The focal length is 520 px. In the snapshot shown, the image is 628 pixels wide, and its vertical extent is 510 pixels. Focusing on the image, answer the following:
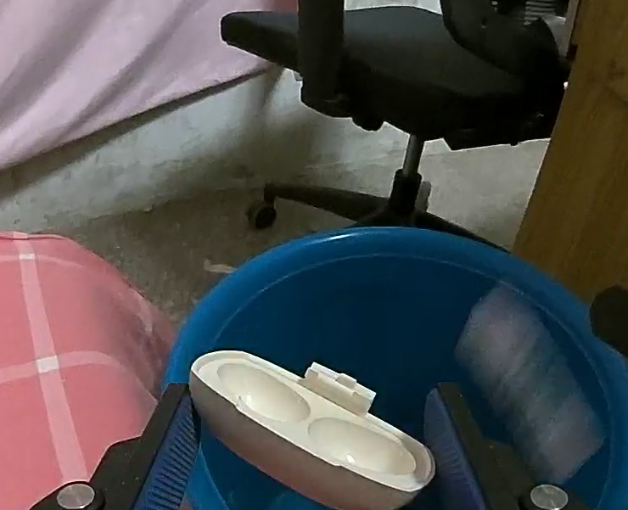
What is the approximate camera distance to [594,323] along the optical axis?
0.15 m

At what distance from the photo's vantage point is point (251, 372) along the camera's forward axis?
11.5cm

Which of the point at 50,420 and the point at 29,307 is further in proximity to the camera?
the point at 29,307

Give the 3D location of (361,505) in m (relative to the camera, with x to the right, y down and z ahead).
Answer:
(0.010, 0.051, 0.098)

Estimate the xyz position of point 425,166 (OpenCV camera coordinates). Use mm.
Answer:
(319, -252, 1450)

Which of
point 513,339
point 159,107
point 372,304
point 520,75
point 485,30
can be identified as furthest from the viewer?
point 159,107

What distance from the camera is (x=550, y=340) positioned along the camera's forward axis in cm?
31.3

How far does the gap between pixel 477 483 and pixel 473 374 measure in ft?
1.00

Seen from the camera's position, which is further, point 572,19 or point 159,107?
point 159,107

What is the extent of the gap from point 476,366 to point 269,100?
942 millimetres

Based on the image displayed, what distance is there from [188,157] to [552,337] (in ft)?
3.22

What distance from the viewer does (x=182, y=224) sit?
3.761 feet

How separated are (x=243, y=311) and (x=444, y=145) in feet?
4.49

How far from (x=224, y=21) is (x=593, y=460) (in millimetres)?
735

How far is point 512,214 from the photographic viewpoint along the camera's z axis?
132.8 cm

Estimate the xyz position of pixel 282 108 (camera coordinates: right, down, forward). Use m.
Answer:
(-0.074, -0.346, 1.194)

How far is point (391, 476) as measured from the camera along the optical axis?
3.83 inches

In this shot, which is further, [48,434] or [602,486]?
[602,486]

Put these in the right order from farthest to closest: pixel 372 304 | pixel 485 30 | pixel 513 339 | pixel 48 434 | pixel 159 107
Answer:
1. pixel 159 107
2. pixel 485 30
3. pixel 372 304
4. pixel 513 339
5. pixel 48 434

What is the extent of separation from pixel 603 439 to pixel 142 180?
41.85 inches

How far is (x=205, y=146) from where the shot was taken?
1151 mm

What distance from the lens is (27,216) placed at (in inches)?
39.62

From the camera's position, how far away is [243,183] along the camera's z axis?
4.144 ft
